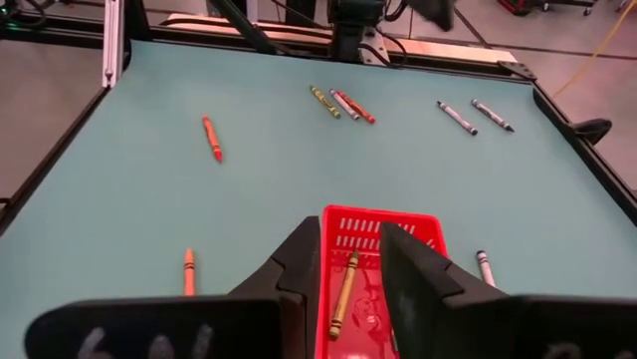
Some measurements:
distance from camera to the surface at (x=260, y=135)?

45.0 cm.

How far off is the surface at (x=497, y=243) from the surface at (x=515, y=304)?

38.0 cm.

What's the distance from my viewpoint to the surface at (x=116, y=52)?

49.0 cm.

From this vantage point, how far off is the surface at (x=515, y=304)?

4.4 cm.

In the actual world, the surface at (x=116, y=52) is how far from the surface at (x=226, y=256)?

38.7 cm.

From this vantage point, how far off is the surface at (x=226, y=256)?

32.3 cm.

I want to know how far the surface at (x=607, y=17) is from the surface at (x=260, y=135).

560.1 cm.

